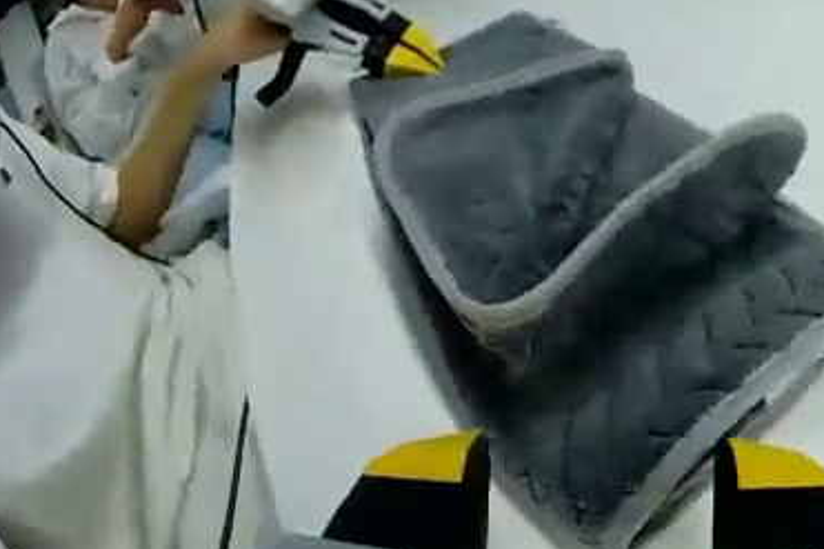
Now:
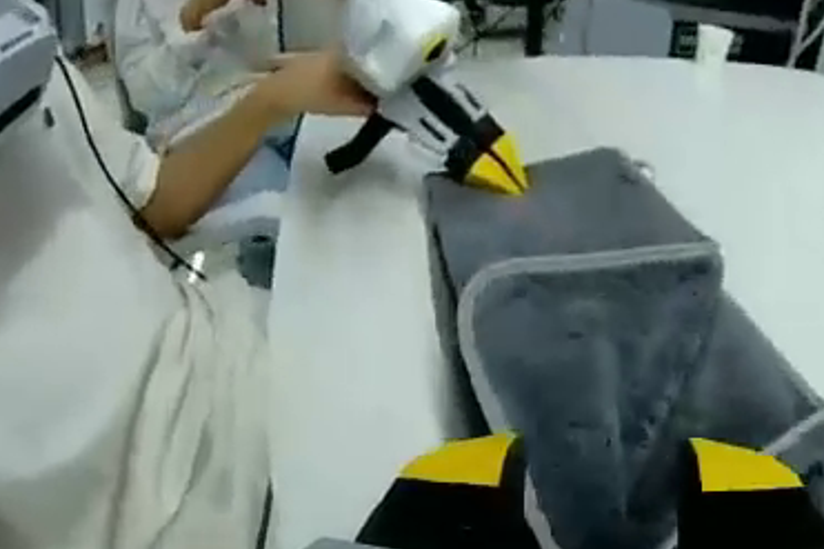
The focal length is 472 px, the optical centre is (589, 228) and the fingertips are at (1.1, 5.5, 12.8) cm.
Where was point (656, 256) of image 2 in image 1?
[559, 68]
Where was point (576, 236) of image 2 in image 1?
[486, 76]
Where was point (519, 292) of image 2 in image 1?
[432, 124]
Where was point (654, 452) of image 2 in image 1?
[575, 224]
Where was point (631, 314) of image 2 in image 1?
[543, 120]
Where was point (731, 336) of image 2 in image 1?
[653, 126]
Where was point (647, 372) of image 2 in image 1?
[560, 156]
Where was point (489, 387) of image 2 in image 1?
[409, 205]
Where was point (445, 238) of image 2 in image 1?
[370, 121]
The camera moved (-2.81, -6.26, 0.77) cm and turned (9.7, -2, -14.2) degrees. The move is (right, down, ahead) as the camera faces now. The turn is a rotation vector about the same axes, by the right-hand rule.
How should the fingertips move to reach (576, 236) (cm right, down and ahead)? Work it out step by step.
Match in image 1: (486, 76)
Lens distortion: too large to triangulate
Depth: about 31.4 cm
Right of the camera = (x - centre x) * depth / focal length = (576 - 589) * 31.4 / 472 = -0.9 cm
Down from the camera = (y - centre y) * depth / focal length = (236 - 228) * 31.4 / 472 = 0.5 cm
From the fingertips = (right, down, depth) - fingertips = (-0.9, 0.5, 31.4) - (1.1, 5.5, 12.8) = (-2.0, -5.0, 18.6) cm
Between the fingers? no
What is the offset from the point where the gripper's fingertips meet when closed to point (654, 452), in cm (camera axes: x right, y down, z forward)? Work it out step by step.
Match in image 1: (575, 224)
Lens distortion: too large to triangulate
Depth: about 17.8 cm
Right of the camera: about 2.7 cm
Down from the camera: about 9.2 cm
From the fingertips = (right, down, depth) - fingertips = (2.7, 9.2, 17.8) - (1.1, 5.5, 12.8) = (1.6, 3.7, 5.0) cm
Between the fingers? no
